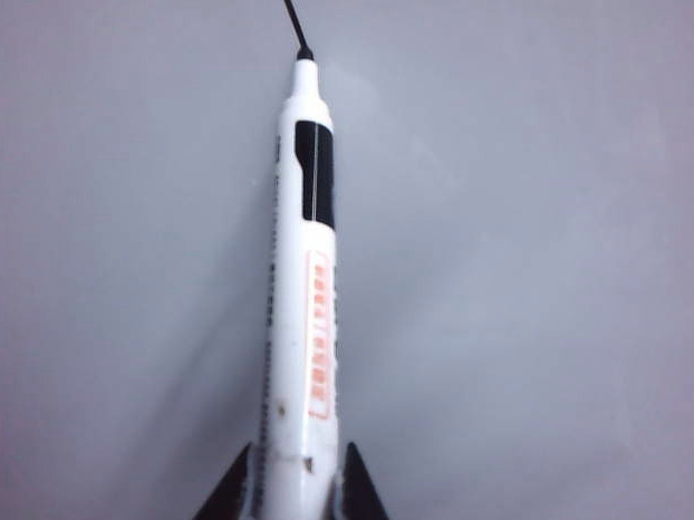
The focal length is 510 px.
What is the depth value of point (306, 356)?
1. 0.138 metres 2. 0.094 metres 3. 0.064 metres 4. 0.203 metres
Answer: 2
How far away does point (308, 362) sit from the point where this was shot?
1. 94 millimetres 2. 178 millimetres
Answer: 1
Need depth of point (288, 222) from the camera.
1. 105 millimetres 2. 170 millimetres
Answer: 1
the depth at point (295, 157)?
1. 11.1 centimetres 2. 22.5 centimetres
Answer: 1
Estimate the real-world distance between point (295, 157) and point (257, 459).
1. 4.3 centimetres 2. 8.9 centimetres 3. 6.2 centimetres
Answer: 3
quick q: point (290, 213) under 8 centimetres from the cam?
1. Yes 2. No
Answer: 2
